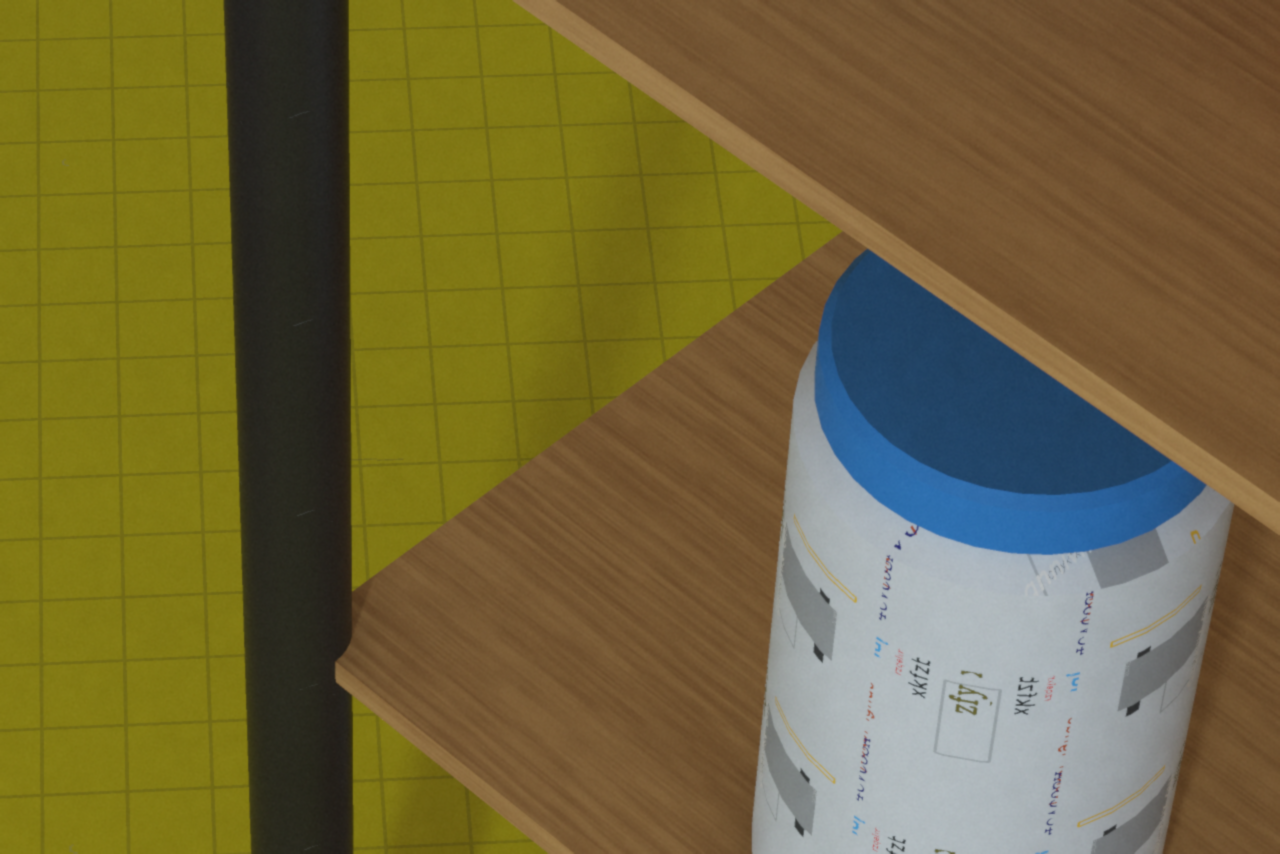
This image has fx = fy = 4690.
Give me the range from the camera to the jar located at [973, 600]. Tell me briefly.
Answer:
About 79.6 cm from the camera.
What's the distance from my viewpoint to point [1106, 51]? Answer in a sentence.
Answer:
The camera is 75.6 cm from point [1106, 51].
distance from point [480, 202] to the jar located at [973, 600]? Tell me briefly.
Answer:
Roughly 56.5 cm in a straight line.
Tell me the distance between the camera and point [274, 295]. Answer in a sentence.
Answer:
The depth is 85.9 cm.
